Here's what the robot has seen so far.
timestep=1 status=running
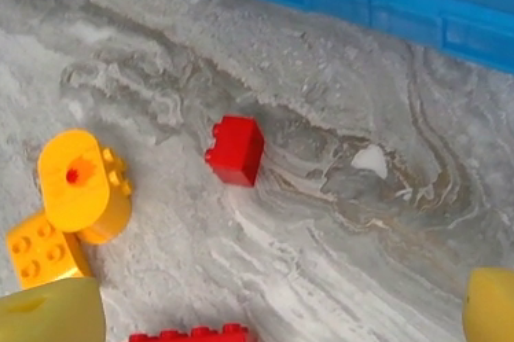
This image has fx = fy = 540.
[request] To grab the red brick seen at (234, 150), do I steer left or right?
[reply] Left
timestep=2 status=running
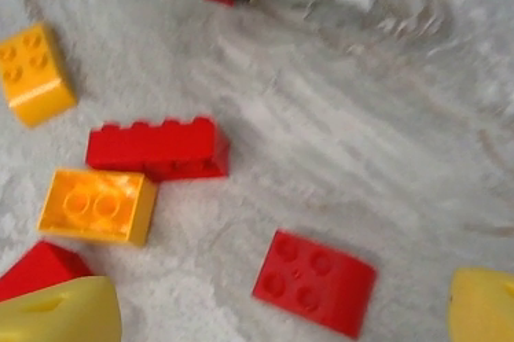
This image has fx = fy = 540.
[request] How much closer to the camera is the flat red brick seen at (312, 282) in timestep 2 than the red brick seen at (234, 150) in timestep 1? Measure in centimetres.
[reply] 6.7 cm
